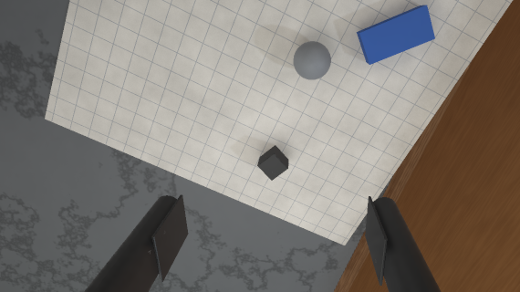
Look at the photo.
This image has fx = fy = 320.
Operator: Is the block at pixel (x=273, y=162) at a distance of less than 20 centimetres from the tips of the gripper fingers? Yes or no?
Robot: no
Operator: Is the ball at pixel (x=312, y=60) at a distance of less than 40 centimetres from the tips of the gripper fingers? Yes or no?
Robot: yes
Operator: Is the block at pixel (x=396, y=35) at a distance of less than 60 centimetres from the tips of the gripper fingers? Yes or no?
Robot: yes
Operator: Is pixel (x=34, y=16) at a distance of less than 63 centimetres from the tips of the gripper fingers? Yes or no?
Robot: yes
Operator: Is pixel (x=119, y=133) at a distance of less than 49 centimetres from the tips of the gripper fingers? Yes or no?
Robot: yes
